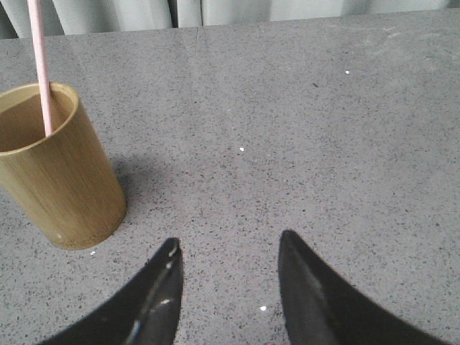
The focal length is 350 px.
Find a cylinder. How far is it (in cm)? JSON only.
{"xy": [61, 173], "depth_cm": 25.6}
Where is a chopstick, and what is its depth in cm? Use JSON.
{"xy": [39, 65], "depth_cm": 27.7}
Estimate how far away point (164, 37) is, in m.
0.59
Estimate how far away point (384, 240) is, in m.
0.31
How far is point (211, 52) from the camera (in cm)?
55.0
